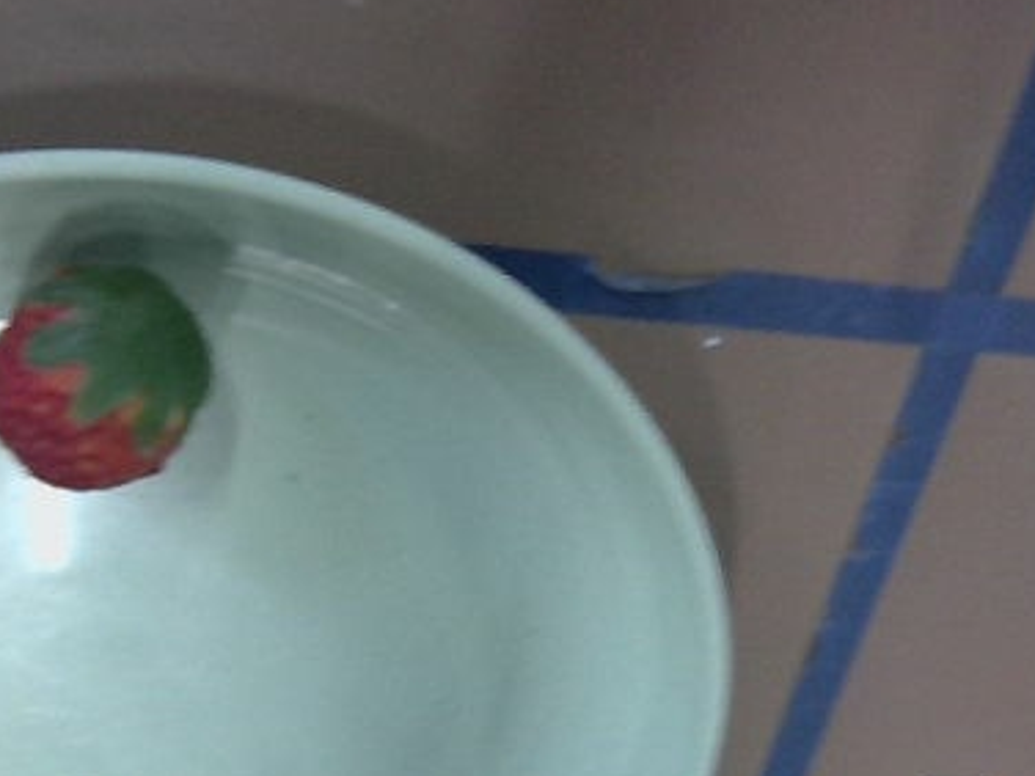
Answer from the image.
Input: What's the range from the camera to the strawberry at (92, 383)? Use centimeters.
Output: Somewhere near 17.7 cm.
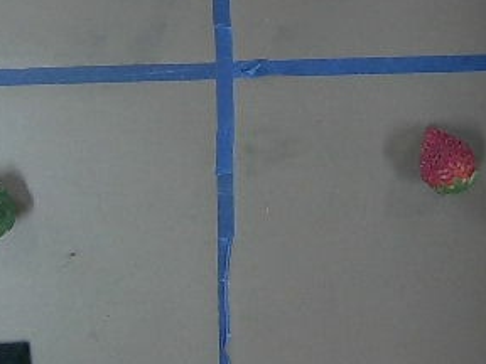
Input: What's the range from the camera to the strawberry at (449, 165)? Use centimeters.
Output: Somewhere near 43.8 cm.
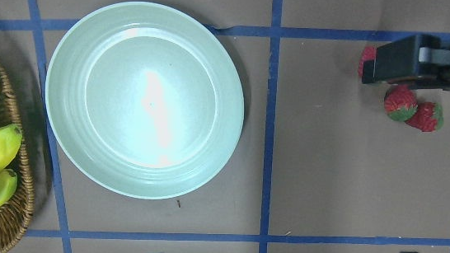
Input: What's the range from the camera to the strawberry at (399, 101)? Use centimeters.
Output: Somewhere near 38.7 cm.
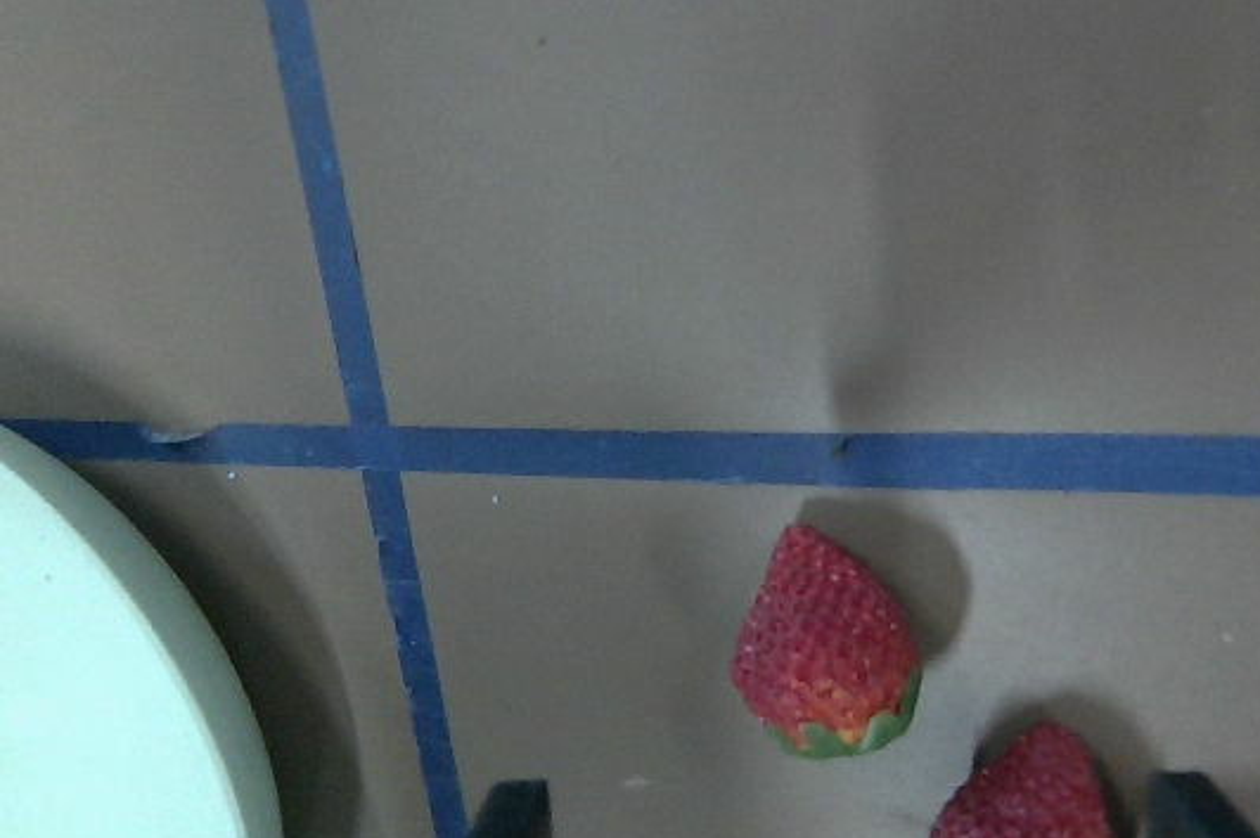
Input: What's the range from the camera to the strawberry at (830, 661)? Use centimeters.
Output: Somewhere near 17.8 cm.
